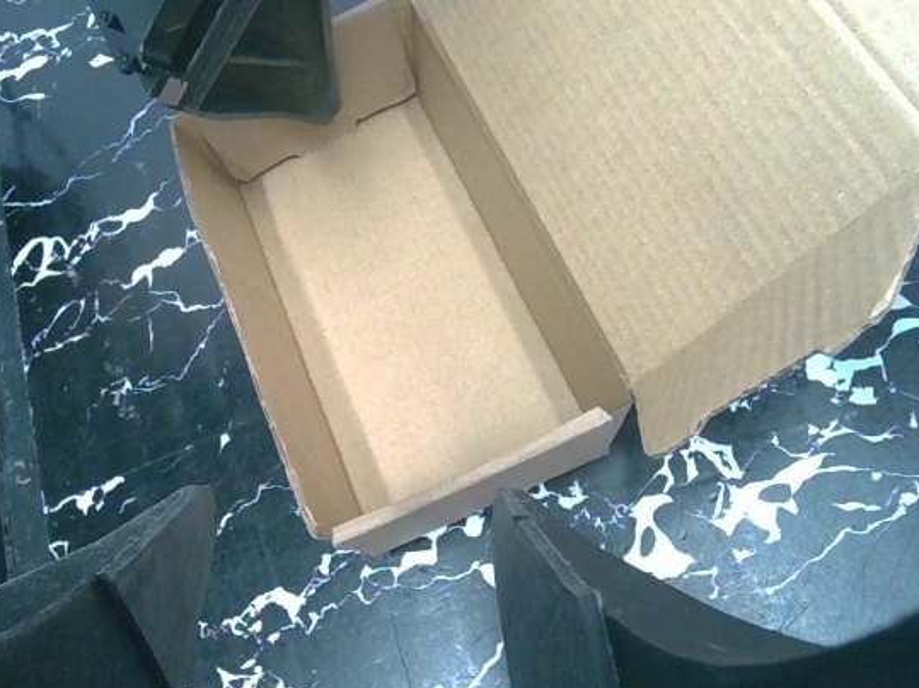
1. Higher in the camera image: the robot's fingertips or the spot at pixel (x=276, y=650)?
the robot's fingertips
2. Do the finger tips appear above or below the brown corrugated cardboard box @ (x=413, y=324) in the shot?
below
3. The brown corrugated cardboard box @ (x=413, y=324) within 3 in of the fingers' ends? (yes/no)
no
